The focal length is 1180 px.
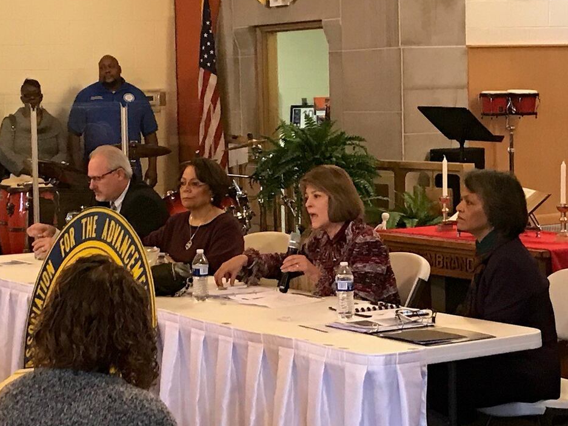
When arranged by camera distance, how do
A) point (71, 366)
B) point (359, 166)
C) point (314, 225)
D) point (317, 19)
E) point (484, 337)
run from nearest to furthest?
point (71, 366) < point (484, 337) < point (314, 225) < point (359, 166) < point (317, 19)

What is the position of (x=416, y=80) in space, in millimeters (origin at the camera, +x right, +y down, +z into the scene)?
(919, -918, 8240)

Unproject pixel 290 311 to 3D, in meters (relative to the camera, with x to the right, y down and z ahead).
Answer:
(0.02, 0.34, 4.05)

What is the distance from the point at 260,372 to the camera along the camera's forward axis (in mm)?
3666

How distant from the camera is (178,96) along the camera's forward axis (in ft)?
34.0

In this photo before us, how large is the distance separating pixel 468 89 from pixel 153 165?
9.24 ft

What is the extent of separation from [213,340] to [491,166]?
17.5ft

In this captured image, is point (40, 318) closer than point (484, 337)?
Yes

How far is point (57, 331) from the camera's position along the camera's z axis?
249 centimetres

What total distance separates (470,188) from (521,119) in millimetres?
4731

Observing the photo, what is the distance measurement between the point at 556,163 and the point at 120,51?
3718mm

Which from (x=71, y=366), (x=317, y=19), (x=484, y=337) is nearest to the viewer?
(x=71, y=366)

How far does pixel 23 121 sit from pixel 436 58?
314cm

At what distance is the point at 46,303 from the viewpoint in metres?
2.64

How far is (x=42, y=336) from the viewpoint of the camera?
8.28 feet

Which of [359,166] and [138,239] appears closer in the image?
[138,239]

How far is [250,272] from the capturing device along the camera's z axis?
15.4 ft

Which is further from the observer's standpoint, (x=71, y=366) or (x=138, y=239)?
(x=138, y=239)

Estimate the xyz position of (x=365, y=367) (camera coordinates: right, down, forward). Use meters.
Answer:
(0.22, 0.43, 3.28)

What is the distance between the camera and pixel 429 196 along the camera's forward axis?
7.33 metres

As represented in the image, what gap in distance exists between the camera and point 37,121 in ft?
29.7

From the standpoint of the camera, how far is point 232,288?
4616 mm

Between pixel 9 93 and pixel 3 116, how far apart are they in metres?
0.45
